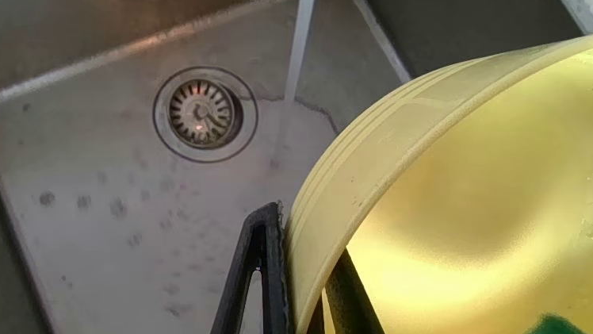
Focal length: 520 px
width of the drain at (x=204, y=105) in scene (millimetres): 115
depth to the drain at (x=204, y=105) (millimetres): 580
